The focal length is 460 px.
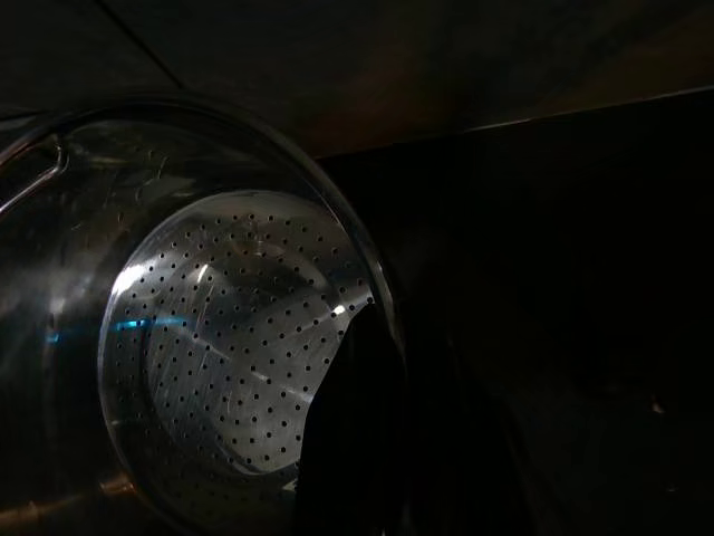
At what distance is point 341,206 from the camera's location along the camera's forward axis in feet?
0.309

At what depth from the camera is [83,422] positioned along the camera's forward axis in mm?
174

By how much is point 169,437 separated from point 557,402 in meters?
0.559

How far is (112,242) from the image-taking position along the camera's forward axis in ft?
0.563

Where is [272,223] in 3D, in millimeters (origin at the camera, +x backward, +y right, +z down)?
(-163, -31, -14)

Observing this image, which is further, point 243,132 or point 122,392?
point 122,392

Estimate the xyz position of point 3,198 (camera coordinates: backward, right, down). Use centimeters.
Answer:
(-14.2, -11.3, -2.0)

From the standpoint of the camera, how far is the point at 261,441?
0.160m

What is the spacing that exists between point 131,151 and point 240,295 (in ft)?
0.199

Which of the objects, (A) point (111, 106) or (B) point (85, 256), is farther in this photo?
(B) point (85, 256)

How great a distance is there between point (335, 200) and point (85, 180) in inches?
4.10

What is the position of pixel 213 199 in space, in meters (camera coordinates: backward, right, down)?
(-0.165, -0.053, -0.023)

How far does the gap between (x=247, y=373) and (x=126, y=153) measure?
84 mm

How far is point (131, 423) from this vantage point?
17.6 centimetres

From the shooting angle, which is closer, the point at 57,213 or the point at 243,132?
the point at 243,132

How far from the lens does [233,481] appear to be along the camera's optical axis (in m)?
0.160

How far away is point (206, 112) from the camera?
0.354 ft

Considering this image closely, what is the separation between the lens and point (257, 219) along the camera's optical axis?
0.164m

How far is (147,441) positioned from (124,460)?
0.036 ft

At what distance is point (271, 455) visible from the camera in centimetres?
15.8
